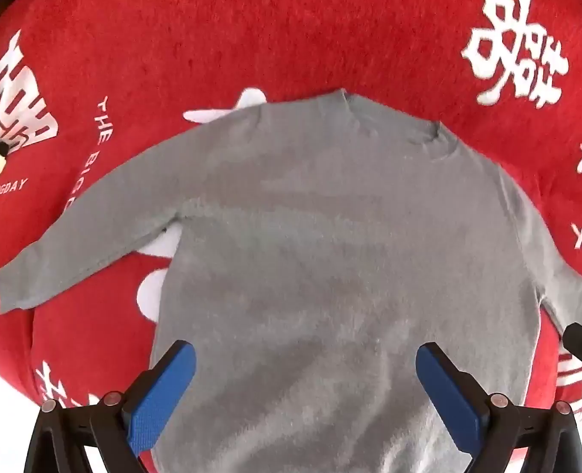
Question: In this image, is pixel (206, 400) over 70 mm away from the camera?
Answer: Yes.

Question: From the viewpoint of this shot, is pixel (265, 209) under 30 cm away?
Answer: Yes.

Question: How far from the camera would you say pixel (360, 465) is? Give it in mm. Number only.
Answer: 149

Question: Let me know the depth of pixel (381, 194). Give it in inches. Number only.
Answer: 10.0

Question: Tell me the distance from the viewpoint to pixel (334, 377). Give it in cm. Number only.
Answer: 18.4

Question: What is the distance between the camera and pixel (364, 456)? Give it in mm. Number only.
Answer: 153

